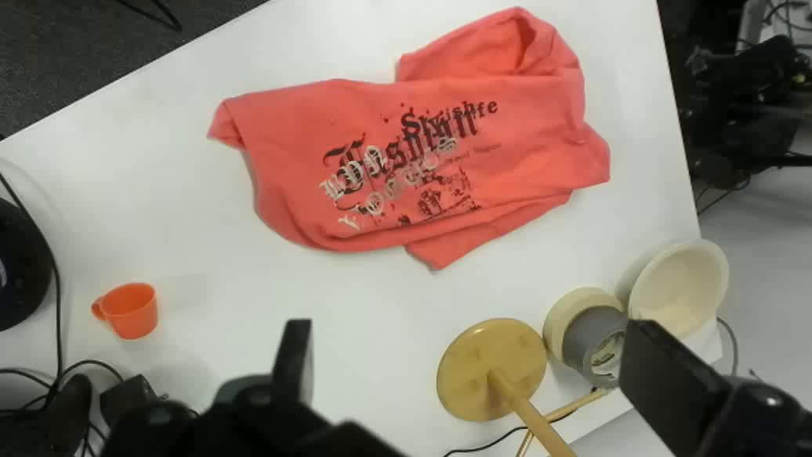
The overall length of the cloth works out to 39.8 cm.
Edge to edge, the cloth spans 23.5 cm.
When the red-orange cup and the cream bowl are compared by distance to the camera, the closer is the red-orange cup.
